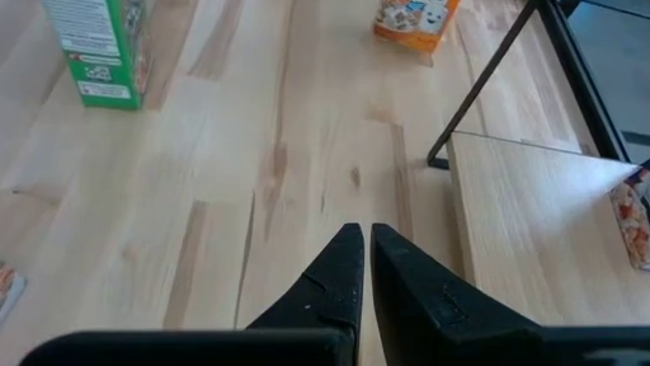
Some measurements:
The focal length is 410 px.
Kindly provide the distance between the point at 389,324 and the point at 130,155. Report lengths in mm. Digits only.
295
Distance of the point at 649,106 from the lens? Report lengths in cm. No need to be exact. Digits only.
208
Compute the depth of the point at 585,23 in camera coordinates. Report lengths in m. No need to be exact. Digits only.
2.43
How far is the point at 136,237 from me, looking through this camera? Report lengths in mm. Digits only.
291
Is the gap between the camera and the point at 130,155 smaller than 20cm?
no
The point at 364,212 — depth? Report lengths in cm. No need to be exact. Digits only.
34
